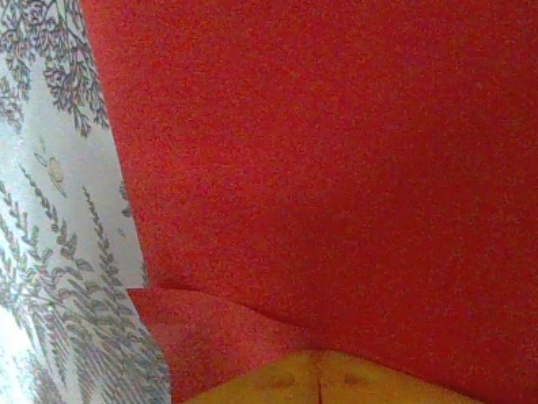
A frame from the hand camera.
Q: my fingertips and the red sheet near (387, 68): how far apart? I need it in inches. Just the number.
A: 2.2
